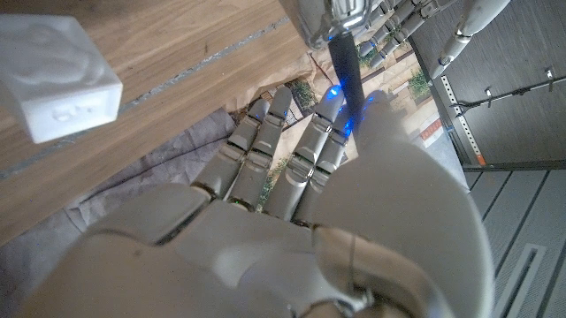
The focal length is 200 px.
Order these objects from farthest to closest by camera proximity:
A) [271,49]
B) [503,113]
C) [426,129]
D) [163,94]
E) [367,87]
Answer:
[503,113] > [426,129] > [367,87] > [271,49] > [163,94]

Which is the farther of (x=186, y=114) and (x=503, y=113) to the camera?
(x=503, y=113)

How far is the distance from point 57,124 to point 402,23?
40.7cm

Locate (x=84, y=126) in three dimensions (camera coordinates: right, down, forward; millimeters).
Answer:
(-165, -30, 162)

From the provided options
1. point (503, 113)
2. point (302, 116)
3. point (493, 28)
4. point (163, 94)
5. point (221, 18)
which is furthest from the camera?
point (503, 113)

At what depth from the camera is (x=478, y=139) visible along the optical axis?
164.1 cm

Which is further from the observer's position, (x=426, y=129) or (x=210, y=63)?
(x=426, y=129)

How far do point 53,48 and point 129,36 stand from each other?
6.8 centimetres

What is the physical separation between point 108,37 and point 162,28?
48mm

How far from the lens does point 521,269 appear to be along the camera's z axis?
110.6 cm

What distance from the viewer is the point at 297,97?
2.042 feet

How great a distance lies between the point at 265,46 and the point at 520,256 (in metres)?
1.738

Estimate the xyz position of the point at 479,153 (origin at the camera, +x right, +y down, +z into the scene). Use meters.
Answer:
(1.658, -0.101, 1.698)

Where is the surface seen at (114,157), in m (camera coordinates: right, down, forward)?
(-0.333, -0.015, 0.383)

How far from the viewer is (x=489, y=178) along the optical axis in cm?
165.3

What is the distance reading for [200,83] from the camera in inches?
13.91

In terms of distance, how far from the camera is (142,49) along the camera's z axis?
0.675ft

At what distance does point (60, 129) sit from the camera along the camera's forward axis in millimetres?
148

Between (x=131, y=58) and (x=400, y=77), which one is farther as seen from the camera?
(x=400, y=77)

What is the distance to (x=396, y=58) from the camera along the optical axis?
2.555ft

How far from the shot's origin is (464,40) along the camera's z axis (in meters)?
0.256

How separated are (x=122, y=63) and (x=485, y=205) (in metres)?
2.154

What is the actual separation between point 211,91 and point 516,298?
5.543 ft
